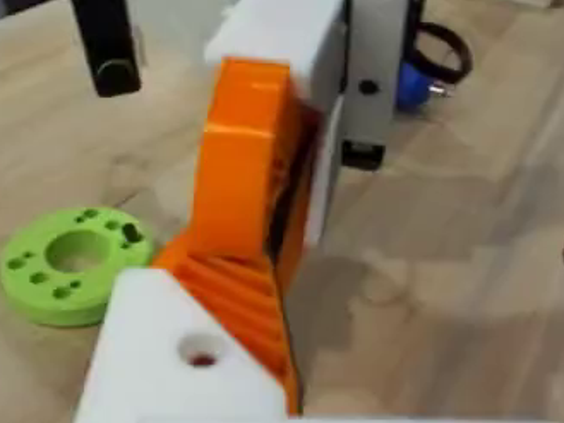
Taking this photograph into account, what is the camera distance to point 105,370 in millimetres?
138

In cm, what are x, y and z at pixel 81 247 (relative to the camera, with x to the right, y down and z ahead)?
(-12.7, 2.3, 39.7)

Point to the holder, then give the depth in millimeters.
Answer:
(30, 273), 361 millimeters

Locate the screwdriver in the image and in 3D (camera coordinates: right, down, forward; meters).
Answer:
[414, 89], at (0.115, -0.106, 0.540)

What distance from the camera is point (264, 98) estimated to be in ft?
0.52

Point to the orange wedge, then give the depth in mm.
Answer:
(251, 168), 150 mm

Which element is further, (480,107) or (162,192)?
(480,107)

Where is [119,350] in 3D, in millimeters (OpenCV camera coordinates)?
(-37, 32, 144)

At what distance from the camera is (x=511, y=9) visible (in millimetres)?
775

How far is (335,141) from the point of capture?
230 millimetres

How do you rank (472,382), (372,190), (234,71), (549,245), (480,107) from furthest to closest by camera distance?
(480,107) → (372,190) → (549,245) → (472,382) → (234,71)

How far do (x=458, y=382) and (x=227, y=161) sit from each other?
246mm

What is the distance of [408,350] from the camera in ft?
1.18

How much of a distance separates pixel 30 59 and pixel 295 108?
511 mm

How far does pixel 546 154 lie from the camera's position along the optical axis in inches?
20.57

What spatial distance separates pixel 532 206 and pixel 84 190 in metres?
0.33

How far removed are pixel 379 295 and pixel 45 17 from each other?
50.8 cm

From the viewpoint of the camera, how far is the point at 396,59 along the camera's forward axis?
214 millimetres

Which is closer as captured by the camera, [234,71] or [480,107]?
[234,71]

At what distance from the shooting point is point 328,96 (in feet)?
0.66

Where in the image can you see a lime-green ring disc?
[71, 257]
